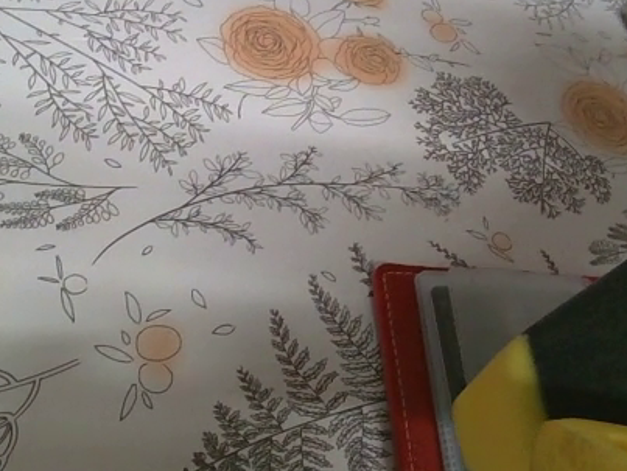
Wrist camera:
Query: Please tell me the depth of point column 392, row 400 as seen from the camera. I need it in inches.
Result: 7.1 inches
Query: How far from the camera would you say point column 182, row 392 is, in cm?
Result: 16.9 centimeters
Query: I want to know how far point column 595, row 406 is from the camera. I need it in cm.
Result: 10.3 centimeters
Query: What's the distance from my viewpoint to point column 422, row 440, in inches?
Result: 6.9 inches
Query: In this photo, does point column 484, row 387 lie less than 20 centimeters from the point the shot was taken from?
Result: Yes
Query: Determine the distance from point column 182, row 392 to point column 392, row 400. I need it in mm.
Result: 61 millimeters
